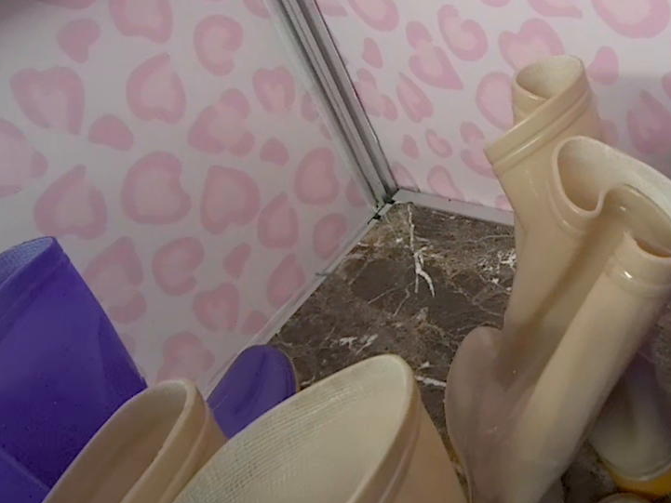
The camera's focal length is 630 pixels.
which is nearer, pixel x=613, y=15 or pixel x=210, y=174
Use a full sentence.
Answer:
For pixel x=613, y=15 versus pixel x=210, y=174, closer to the camera is pixel x=613, y=15.
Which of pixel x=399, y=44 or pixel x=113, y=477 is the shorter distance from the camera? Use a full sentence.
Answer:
Between pixel x=113, y=477 and pixel x=399, y=44, the nearer to the camera turns out to be pixel x=113, y=477.
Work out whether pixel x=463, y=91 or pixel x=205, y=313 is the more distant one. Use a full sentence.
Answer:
Depth comparison of pixel x=463, y=91 and pixel x=205, y=313: the farther is pixel x=205, y=313.
